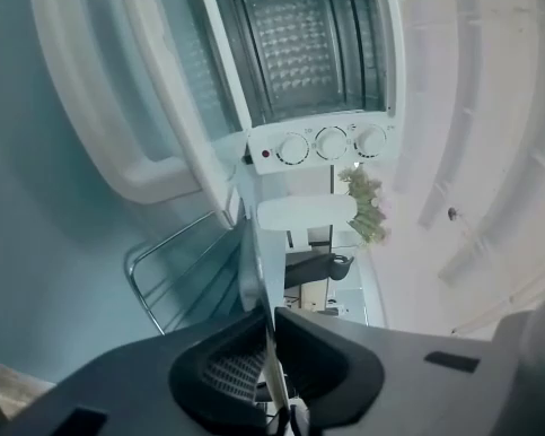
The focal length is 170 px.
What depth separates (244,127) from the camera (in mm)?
247

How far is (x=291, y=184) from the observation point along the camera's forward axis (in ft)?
2.923

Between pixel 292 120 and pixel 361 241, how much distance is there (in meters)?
0.294

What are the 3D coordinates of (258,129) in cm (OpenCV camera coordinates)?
(-2.0, -13.9, 25.0)

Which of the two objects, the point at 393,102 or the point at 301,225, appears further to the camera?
the point at 301,225

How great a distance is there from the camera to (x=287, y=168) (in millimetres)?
287

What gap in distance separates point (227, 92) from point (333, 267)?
1156mm

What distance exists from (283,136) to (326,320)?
24.7 centimetres

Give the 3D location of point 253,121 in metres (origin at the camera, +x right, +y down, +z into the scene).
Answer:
(-0.030, -0.156, 0.254)

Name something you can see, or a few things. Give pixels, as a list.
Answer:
- wire rack [174,280]

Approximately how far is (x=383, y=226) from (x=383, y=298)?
11.094ft

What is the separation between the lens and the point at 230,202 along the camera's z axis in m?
0.084

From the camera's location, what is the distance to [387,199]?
309 mm

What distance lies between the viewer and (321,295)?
5.526 ft

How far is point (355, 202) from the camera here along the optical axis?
0.321 metres

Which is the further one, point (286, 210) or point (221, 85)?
point (286, 210)

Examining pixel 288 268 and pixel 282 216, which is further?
pixel 288 268

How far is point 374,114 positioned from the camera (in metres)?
0.213
